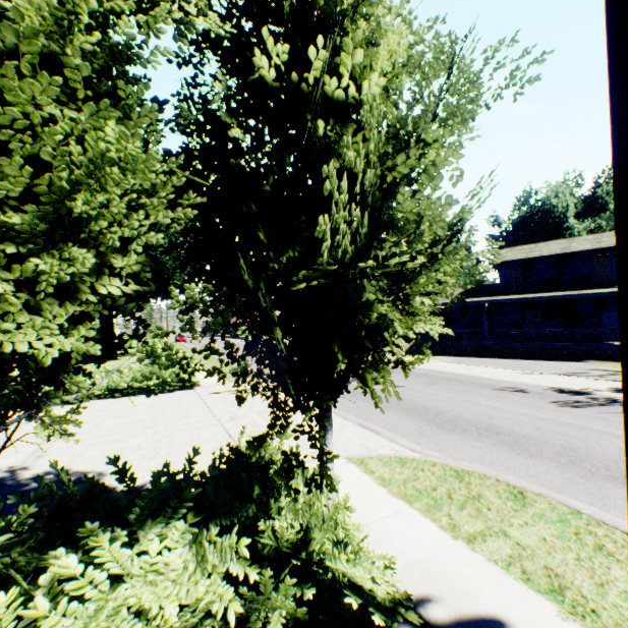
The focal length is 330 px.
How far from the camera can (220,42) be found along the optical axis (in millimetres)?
2991

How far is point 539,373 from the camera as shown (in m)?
16.5

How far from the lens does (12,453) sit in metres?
7.52

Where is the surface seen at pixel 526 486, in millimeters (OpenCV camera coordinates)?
(3400, 2748, 5130)

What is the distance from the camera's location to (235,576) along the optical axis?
3.13 meters

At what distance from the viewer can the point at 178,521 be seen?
267 cm

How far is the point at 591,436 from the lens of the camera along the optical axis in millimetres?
7466

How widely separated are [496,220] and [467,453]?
274 ft

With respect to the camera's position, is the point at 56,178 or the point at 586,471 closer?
the point at 56,178

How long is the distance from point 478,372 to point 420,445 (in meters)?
11.6

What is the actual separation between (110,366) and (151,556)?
87.5 ft

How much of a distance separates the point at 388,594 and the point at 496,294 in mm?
31119

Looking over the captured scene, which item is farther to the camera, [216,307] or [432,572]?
[216,307]

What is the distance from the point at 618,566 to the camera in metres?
3.41

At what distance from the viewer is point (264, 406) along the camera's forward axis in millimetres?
10947

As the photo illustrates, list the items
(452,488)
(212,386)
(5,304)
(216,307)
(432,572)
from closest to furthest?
(5,304) < (432,572) < (216,307) < (452,488) < (212,386)

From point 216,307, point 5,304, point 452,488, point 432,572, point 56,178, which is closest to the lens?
point 56,178

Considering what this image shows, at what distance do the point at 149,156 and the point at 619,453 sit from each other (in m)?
9.28

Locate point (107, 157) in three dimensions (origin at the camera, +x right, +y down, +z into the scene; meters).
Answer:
(-1.19, -0.91, 1.91)

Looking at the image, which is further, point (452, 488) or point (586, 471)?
point (586, 471)

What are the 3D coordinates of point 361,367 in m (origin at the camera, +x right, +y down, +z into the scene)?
(0.44, 0.49, 2.95)

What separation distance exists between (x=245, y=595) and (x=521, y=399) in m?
11.6

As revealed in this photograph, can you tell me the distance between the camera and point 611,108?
2.27 m
